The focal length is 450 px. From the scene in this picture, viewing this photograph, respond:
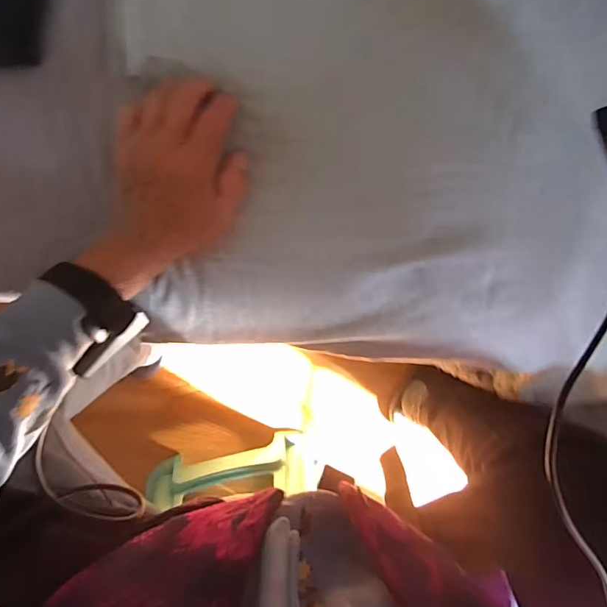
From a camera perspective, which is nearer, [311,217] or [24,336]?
[24,336]

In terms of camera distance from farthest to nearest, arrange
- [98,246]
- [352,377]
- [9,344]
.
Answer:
1. [352,377]
2. [98,246]
3. [9,344]

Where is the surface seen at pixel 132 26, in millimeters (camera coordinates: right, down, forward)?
(-128, -209, 311)

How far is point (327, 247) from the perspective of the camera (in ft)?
1.20

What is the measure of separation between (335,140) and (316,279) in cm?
11.4

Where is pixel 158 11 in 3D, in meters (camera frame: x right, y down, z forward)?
(-0.109, -0.222, 0.314)

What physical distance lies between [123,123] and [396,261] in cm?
23.8

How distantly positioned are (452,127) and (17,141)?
0.35 meters

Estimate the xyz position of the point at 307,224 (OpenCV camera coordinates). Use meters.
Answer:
(0.003, -0.067, 0.361)

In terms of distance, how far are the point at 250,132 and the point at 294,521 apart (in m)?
0.28

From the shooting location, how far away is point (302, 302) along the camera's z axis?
1.282 feet

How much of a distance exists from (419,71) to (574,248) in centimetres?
20.0

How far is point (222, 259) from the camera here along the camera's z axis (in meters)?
0.37

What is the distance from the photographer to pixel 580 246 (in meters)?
0.39

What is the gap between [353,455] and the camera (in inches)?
32.94

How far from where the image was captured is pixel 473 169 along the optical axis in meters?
0.36

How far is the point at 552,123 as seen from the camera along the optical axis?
0.36 metres

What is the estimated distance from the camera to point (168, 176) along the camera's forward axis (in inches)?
12.91

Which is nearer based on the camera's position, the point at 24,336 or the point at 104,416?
the point at 24,336

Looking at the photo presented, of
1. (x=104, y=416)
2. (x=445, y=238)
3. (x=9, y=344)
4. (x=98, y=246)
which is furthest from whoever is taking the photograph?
(x=104, y=416)

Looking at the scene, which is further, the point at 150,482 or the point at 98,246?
the point at 150,482

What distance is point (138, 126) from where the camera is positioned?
1.028ft

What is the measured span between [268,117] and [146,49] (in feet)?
0.34
